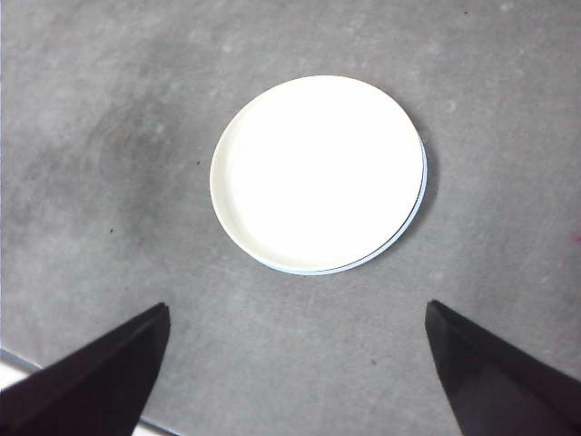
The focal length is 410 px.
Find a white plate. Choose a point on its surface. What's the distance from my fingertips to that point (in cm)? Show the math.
Where the fingertips would meet: at (300, 315), depth ≈ 12.3 cm
White plate: at (320, 168), depth ≈ 41.7 cm
Ahead = object depth - fingertip depth = 41.7 - 12.3 = 29.4 cm
Right of the fingertips ≈ 2.2 cm
Down from the fingertips ≈ -7.9 cm
Straight-line distance = √(ahead² + right² + down²) = √(29.4² + 2.2² + (-7.9)²) = 30.5 cm
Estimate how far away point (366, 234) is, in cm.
37.2
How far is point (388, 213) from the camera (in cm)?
37.1
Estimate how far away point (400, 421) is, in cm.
31.3
